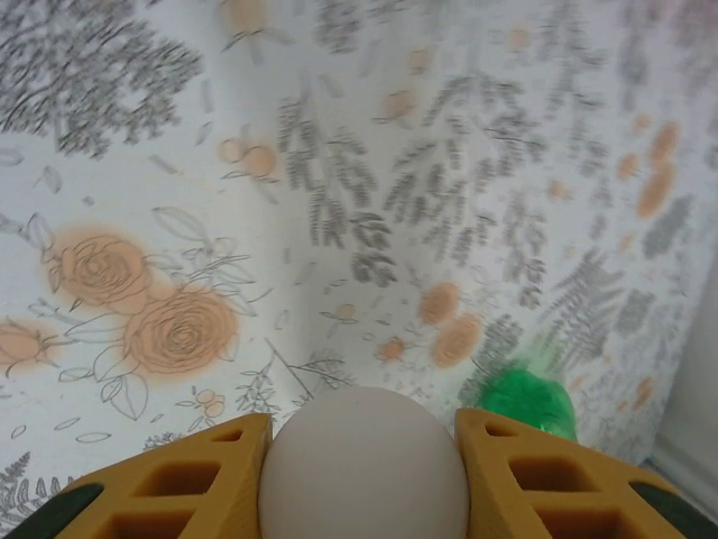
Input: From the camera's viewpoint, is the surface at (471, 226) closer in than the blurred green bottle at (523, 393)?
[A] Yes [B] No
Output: [A]
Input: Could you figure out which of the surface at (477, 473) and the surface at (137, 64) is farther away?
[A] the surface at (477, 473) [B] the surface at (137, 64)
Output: [B]
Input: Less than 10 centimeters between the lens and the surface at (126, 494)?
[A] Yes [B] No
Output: [A]
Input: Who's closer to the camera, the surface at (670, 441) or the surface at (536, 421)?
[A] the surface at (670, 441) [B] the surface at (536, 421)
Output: [B]
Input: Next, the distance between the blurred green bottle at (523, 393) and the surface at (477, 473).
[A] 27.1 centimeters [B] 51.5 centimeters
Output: [A]
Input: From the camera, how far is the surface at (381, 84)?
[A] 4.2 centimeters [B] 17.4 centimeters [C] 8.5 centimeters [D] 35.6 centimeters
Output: [B]
